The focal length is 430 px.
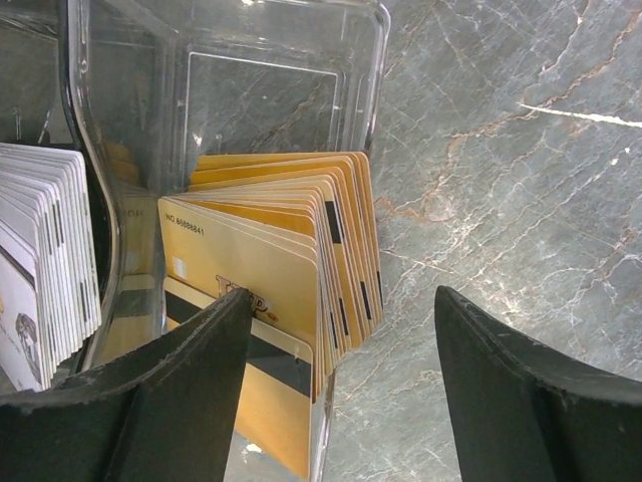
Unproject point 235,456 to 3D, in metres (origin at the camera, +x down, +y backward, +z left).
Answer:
(0.108, -0.218, 0.043)

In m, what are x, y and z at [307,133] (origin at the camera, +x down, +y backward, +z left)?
(-0.045, -0.180, 0.005)

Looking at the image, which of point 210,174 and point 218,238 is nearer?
point 218,238

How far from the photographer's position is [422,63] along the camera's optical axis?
17.3 cm

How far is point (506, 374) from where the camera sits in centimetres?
8.0

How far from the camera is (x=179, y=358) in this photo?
0.088 metres

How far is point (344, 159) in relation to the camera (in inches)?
5.65

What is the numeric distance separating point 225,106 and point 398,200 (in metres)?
0.082

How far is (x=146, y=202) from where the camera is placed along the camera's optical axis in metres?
0.186

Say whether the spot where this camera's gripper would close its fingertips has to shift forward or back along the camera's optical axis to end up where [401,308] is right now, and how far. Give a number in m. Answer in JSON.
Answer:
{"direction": "forward", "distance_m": 0.048}

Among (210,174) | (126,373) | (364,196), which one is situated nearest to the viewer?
(126,373)

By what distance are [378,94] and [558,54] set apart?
7.5cm

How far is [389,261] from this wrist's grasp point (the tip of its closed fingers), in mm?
50

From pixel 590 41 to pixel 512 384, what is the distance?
0.523ft

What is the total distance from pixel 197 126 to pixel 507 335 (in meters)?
0.144

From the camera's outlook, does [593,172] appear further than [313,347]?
Yes

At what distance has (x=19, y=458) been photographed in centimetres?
5.0

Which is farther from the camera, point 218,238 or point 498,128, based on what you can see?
point 498,128

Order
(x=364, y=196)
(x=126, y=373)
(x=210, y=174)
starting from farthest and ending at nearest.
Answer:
1. (x=210, y=174)
2. (x=364, y=196)
3. (x=126, y=373)

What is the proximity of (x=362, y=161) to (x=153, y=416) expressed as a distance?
10.5 cm

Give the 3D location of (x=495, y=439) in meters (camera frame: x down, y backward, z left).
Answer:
(0.041, -0.086, -0.036)

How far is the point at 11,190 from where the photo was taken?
150 millimetres

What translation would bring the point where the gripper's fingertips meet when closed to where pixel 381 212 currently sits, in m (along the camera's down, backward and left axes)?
(-0.031, -0.038, -0.019)

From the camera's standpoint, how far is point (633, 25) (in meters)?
0.167

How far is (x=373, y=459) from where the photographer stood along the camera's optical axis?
0.216m

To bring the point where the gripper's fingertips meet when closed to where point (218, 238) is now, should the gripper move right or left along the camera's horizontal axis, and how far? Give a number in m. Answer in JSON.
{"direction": "left", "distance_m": 0.043}

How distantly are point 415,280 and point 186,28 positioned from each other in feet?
0.461
